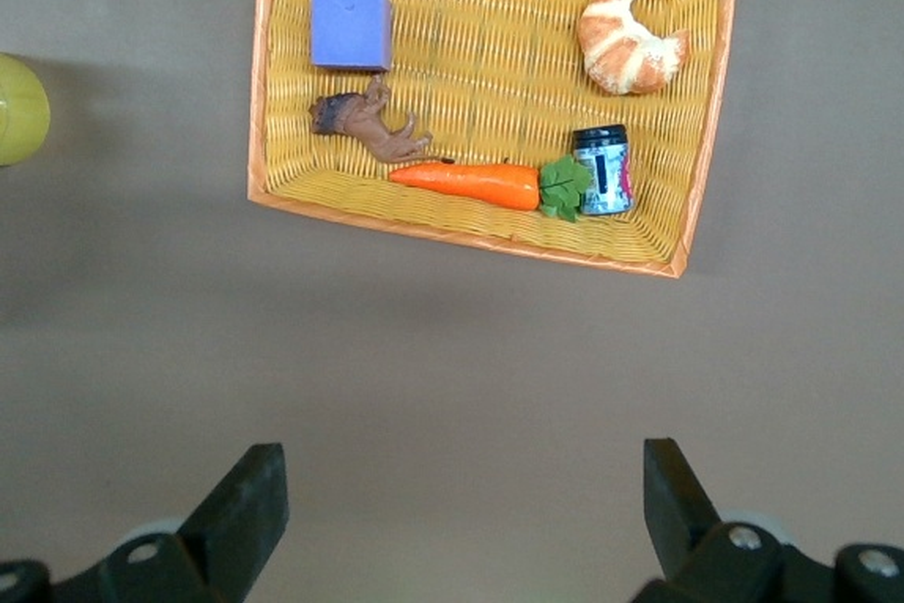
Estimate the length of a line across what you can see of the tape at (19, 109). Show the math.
Real span ≈ 8.8 cm
Edges: (25, 65), (25, 158)
Apparent span = 158 - 65 = 93 px
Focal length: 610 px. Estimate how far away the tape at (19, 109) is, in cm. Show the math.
Distance from the camera = focal length * real span / apparent span = 610 * 8.8 / 93 = 57.7 cm
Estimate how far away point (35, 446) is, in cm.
63.2
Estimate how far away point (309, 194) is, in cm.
54.4
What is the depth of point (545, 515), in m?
0.64
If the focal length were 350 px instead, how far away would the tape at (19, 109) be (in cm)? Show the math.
Distance from the camera = focal length * real span / apparent span = 350 * 8.8 / 93 = 33.1 cm
